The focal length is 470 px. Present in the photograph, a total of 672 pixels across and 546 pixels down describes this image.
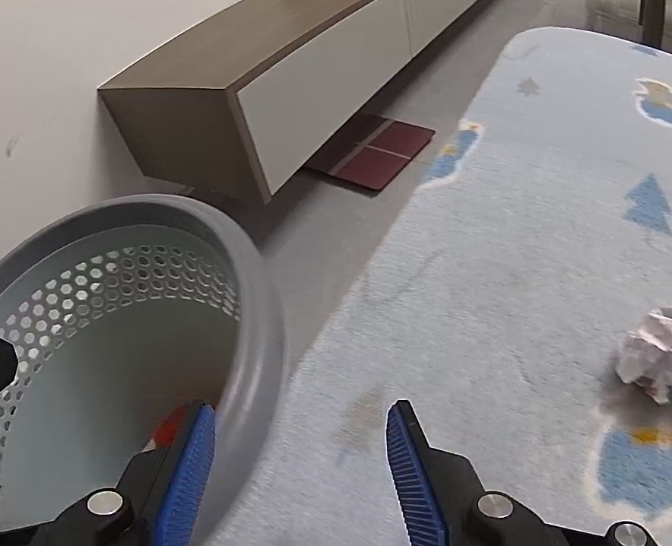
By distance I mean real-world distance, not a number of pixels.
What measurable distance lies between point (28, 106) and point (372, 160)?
70.7 cm

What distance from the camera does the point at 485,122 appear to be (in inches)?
12.19

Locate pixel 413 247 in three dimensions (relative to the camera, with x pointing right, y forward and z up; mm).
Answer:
(40, 242, 13)

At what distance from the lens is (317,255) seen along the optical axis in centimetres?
86.9

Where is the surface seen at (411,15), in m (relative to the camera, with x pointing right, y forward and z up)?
(0.175, 0.913, 0.568)

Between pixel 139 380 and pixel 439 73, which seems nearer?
pixel 139 380

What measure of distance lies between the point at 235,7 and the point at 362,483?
965mm

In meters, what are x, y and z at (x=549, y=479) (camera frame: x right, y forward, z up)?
(0.083, 0.153, -0.076)

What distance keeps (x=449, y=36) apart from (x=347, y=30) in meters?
0.948

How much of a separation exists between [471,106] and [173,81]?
18.46 inches

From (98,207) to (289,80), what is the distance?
0.441m

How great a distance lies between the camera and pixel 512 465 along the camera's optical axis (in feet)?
0.524

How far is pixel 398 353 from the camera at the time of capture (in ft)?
0.660

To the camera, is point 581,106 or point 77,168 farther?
point 77,168

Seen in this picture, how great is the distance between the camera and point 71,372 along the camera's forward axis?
1.119ft

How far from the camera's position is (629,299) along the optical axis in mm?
198

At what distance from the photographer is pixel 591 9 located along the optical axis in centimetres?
172.2

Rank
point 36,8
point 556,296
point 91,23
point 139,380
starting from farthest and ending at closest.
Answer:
point 91,23 → point 36,8 → point 139,380 → point 556,296

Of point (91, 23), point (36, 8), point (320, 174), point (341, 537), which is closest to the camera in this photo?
point (341, 537)

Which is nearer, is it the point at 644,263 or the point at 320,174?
the point at 644,263

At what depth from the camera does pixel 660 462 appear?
5.70 inches

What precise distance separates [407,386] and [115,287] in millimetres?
247

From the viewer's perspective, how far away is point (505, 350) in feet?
0.633
